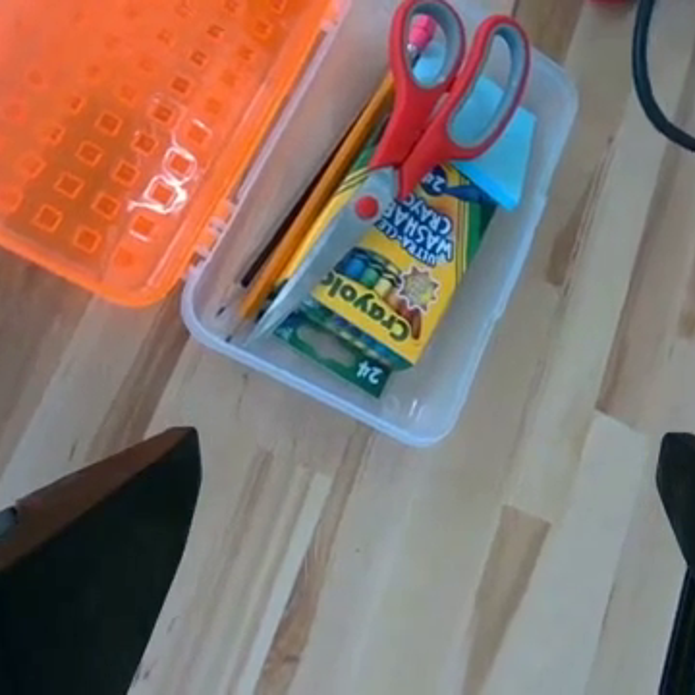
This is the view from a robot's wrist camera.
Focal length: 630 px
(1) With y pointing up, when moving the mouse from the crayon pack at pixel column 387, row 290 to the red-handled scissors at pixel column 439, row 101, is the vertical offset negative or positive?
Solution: Positive
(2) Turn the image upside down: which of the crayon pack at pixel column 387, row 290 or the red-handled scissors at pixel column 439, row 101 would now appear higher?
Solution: The crayon pack
